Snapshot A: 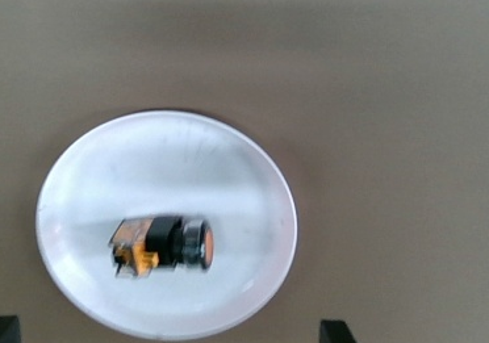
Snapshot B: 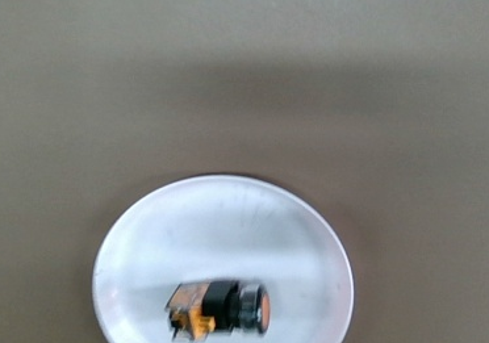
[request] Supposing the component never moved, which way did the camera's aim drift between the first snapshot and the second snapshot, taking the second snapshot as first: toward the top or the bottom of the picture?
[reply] the bottom
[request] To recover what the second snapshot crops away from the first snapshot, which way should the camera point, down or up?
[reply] down
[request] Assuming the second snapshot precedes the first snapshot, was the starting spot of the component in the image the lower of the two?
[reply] yes
